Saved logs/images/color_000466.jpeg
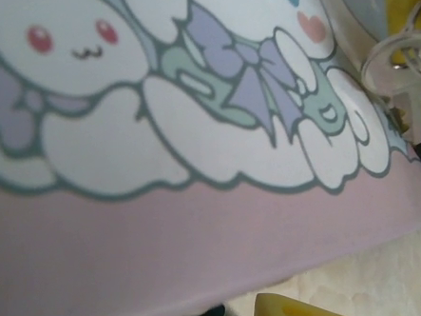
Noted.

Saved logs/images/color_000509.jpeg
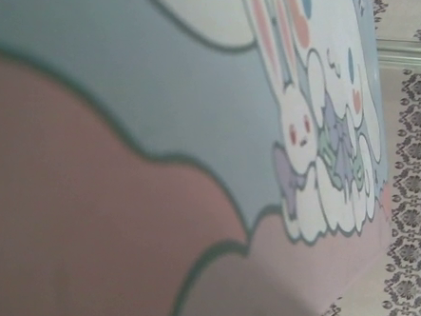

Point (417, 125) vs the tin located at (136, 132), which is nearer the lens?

The tin located at (136, 132)

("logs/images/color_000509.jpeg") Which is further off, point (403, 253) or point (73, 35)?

Point (403, 253)

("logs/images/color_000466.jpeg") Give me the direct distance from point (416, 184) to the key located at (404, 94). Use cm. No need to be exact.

Approximately 2 centimeters

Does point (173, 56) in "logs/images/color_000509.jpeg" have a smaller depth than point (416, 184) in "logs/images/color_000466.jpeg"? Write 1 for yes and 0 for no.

1

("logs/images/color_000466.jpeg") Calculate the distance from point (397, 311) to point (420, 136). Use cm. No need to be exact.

Approximately 18 centimeters

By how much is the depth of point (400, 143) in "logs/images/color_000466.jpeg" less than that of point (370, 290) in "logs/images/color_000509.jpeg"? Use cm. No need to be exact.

54 centimeters

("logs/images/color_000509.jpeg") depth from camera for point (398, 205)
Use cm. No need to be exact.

Approximately 65 centimeters

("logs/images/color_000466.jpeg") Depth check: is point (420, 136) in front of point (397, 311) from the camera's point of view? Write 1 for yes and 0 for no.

1

